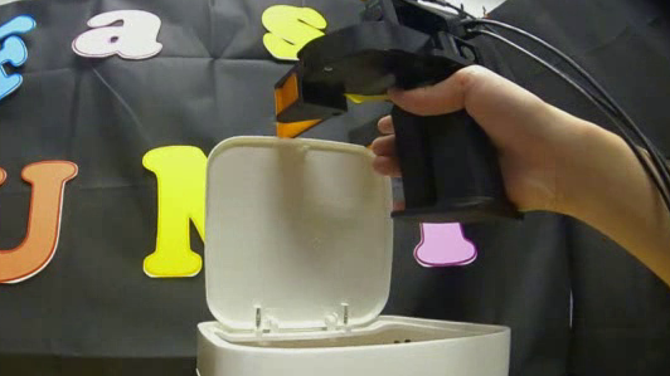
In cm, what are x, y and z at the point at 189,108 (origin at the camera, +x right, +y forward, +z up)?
(-28.8, 80.7, 20.1)

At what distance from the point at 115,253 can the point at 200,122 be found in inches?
14.02

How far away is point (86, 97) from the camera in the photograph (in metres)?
0.735

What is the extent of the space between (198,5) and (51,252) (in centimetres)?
80.6

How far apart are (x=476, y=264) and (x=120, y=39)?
0.999m

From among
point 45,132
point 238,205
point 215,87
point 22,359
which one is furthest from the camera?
point 215,87

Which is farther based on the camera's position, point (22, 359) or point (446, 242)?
point (446, 242)

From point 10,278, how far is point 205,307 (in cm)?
38.0

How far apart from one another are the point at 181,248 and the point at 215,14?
0.709 m

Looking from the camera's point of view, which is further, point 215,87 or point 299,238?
point 215,87

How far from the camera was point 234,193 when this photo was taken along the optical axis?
344 mm

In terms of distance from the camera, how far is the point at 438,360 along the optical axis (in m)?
0.183

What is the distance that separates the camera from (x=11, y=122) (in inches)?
25.66

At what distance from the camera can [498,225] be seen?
0.896m

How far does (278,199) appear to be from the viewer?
1.178 ft

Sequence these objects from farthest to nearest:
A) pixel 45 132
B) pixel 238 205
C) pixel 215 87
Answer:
pixel 215 87
pixel 45 132
pixel 238 205

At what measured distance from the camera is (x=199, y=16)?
0.931 metres

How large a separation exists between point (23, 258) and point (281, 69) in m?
0.738

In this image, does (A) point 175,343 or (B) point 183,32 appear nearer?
(A) point 175,343

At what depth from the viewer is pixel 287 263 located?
352 millimetres

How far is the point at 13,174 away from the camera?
613 mm

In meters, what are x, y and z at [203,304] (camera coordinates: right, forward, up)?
(-0.230, 0.654, -0.235)

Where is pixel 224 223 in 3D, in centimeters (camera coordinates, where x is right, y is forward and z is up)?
(-9.5, 33.6, -3.4)
